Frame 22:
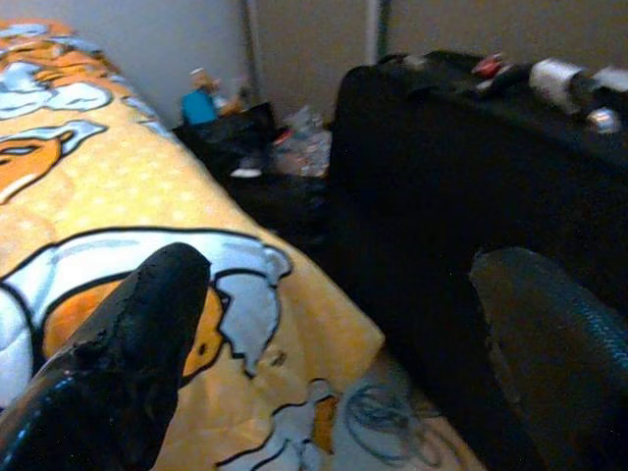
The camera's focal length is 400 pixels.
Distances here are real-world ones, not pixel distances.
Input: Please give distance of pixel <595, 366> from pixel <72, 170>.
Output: Approx. 41 centimetres
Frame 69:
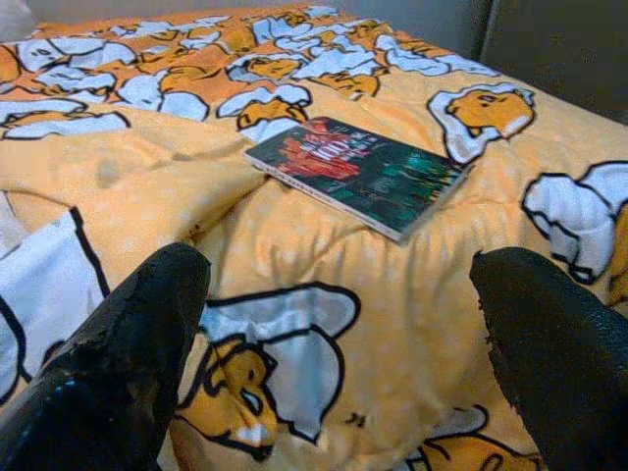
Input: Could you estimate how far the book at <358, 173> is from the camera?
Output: Approx. 41 centimetres
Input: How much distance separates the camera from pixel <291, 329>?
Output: Approx. 32 centimetres
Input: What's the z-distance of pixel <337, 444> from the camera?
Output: Approx. 36 centimetres
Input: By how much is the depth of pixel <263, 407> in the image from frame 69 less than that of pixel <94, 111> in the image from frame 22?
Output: 19 centimetres
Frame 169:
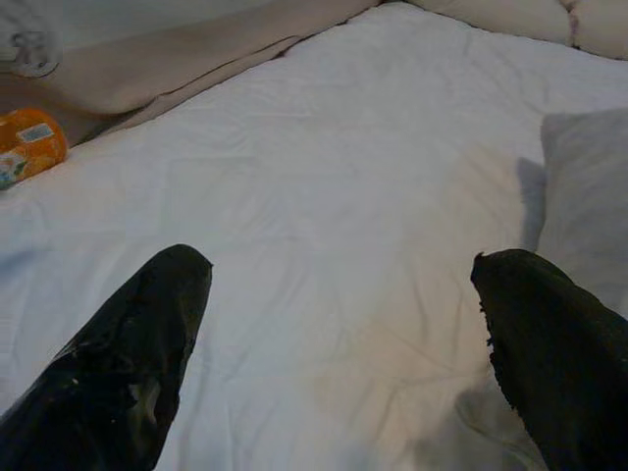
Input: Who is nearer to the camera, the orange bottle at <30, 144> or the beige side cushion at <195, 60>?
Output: The orange bottle
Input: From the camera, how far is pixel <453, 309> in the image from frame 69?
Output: Approx. 36 centimetres
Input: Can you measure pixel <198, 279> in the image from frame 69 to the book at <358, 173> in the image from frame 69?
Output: Approx. 33 centimetres
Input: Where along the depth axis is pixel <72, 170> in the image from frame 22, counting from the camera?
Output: Approx. 37 centimetres
